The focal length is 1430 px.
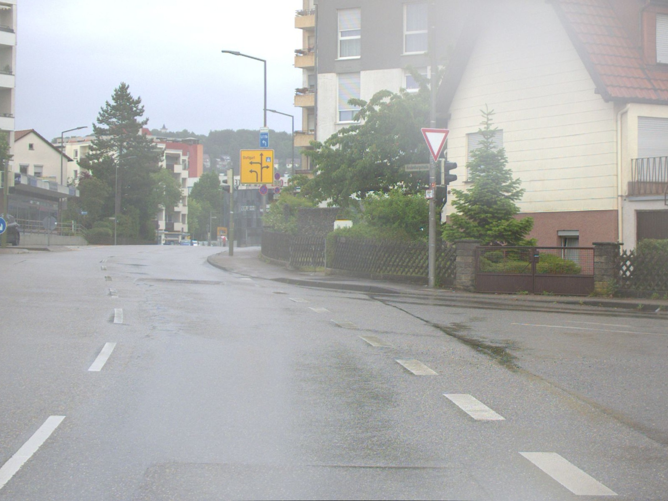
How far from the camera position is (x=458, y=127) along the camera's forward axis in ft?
129

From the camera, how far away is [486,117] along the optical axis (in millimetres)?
37841

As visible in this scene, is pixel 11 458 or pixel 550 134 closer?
pixel 11 458

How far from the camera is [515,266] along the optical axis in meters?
31.2

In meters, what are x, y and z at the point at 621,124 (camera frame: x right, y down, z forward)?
(6.60, -2.88, 32.77)

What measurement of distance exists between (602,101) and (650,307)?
27.9 feet

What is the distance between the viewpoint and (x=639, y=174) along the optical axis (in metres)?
32.5

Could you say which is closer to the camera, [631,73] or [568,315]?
[568,315]

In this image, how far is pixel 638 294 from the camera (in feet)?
93.5

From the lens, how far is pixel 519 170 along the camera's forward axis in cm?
3244

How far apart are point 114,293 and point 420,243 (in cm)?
1157

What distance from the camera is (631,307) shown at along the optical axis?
1045 inches

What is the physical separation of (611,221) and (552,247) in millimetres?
3688

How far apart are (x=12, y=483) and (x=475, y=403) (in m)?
4.85

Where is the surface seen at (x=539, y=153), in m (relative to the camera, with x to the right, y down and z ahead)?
(5.13, -2.41, 35.64)

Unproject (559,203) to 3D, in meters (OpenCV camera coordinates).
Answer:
(5.52, -1.14, 34.92)

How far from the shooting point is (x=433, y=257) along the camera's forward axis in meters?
32.4

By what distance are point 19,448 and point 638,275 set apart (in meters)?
20.9

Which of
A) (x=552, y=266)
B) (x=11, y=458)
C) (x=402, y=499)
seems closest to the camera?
(x=402, y=499)

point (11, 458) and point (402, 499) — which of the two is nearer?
point (402, 499)

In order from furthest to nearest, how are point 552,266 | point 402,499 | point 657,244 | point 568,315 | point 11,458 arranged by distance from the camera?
point 552,266 > point 657,244 > point 568,315 > point 11,458 > point 402,499

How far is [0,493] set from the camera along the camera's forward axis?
800cm

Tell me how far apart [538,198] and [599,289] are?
6.87 metres
